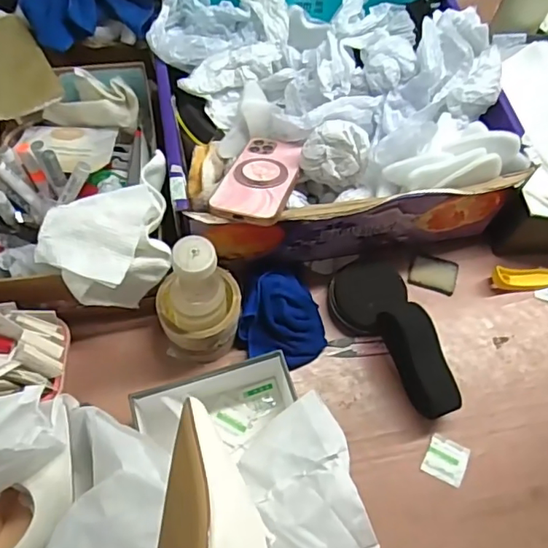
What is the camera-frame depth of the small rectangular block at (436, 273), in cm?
69.4
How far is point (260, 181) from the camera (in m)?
0.58
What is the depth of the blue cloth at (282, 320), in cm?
62.4
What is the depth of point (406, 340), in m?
0.58
